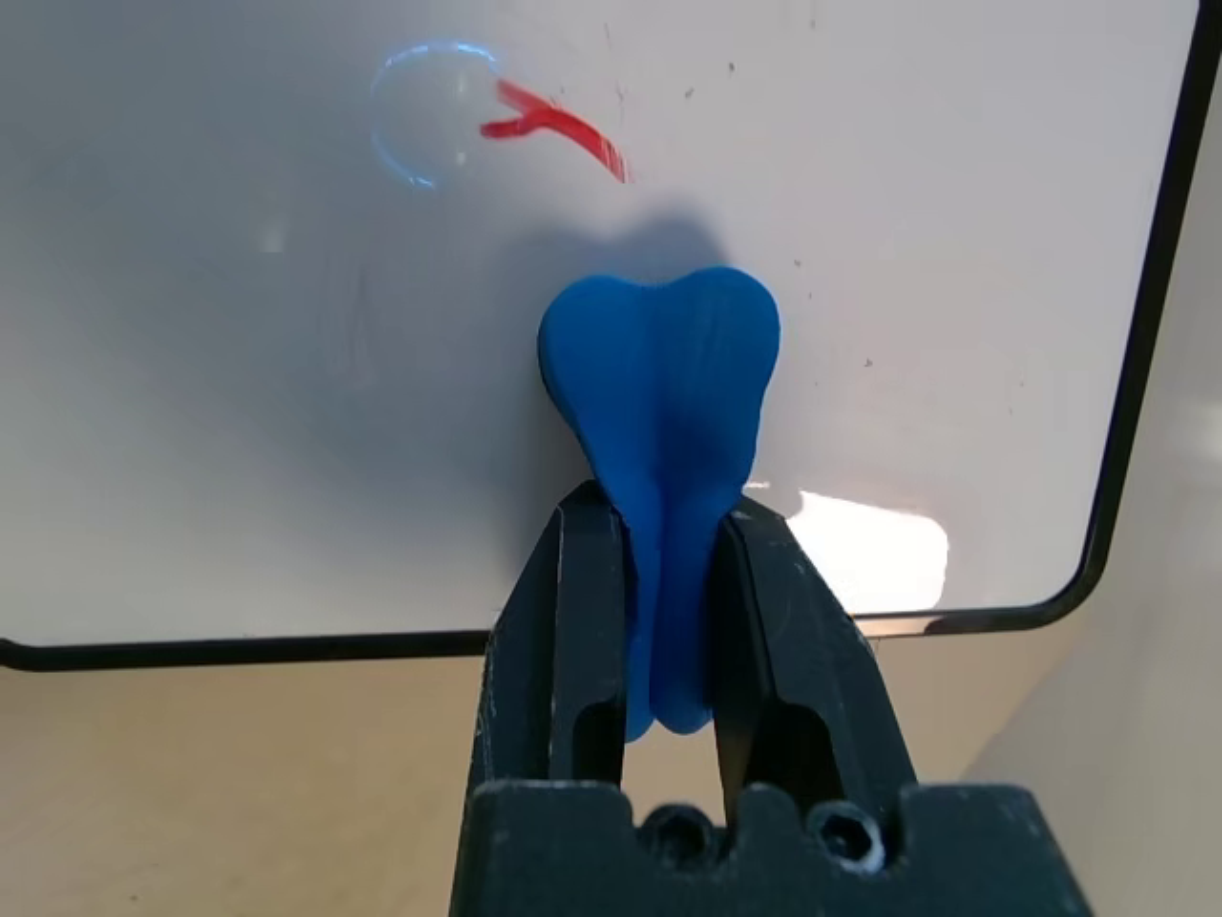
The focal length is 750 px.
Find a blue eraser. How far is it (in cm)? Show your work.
Pixel: (663, 392)
Edges: (655, 283), (686, 731)
Apparent size = √((686 − 655)² + (731 − 283)²) = 449 px
Physical size ≈ 6.8 cm
Distance from the camera = focal length × physical size / apparent size = 750 × 6.8 / 449 = 11.4 cm
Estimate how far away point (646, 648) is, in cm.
11.5
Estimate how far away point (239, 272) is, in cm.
12.2
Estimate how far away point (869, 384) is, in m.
0.143
